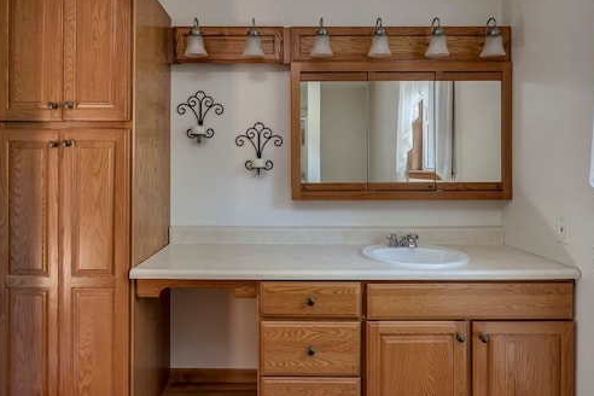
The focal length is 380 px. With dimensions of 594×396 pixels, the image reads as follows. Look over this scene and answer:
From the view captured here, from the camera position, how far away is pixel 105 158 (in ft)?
5.64

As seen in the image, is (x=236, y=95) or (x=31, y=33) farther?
(x=236, y=95)

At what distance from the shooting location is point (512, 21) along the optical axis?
204 centimetres

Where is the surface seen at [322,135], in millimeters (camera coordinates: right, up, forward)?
(153, 362, 2166)

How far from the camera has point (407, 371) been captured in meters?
1.70

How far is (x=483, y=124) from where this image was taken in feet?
6.92

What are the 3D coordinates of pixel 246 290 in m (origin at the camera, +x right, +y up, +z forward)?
(-0.22, -0.41, 1.75)

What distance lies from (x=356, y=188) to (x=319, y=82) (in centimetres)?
65

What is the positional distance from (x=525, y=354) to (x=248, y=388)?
4.99 ft

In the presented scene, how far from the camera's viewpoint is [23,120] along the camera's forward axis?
67.5 inches

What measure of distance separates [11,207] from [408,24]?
2.25 m

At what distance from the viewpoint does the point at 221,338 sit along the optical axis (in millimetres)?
2377

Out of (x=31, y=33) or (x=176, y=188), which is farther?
(x=176, y=188)

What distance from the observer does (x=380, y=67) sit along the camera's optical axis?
2110 millimetres

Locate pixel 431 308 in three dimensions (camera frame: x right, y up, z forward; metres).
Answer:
(0.60, -0.49, 1.68)

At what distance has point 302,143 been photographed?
217 cm

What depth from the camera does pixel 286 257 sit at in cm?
194

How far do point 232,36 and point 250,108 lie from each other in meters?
0.41

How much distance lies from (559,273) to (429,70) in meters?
1.23

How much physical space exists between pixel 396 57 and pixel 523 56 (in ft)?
2.21
